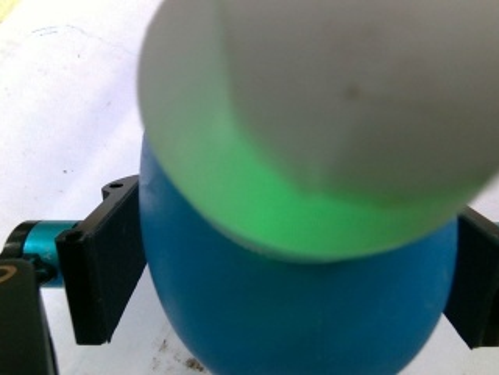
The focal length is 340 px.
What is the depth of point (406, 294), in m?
0.07
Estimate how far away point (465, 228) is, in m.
0.08
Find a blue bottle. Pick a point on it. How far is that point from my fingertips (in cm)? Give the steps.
Where the fingertips would meet: at (272, 210), depth ≈ 11.4 cm
Blue bottle: at (287, 305), depth ≈ 6.8 cm
Ahead = object depth - fingertip depth = 6.8 - 11.4 = -4.6 cm
Right of the fingertips ≈ -0.1 cm
Down from the fingertips ≈ 1.6 cm
Distance = sqrt(ahead^2 + right^2 + down^2) = sqrt((-4.6)^2 + (-0.1)^2 + 1.6^2) = 4.9 cm
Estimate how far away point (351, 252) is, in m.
0.07
